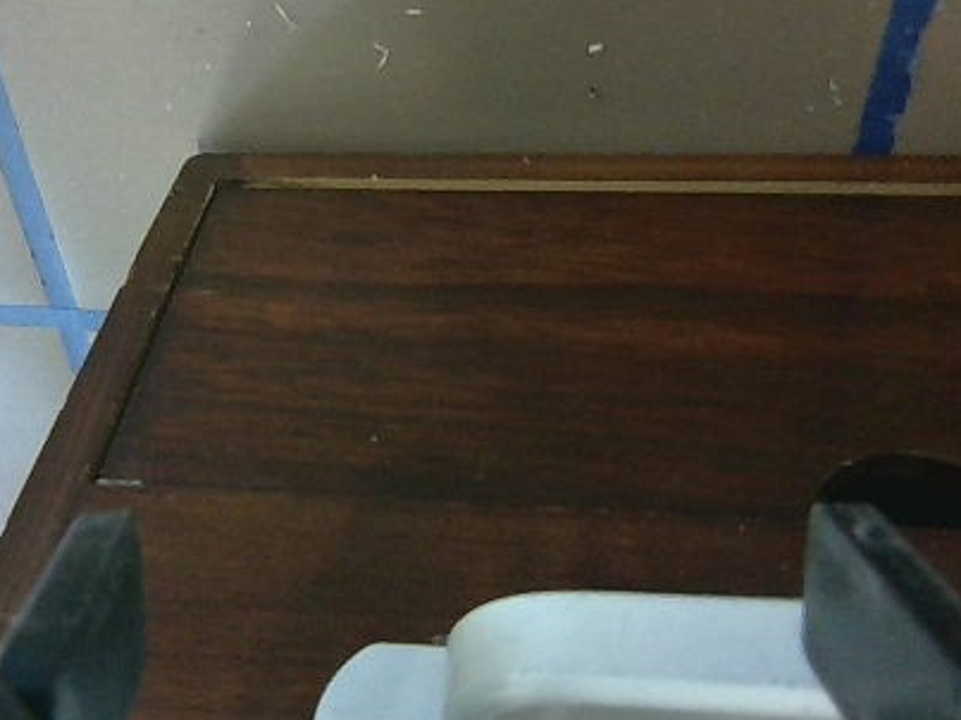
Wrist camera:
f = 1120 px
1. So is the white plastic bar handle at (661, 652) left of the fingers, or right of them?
Right
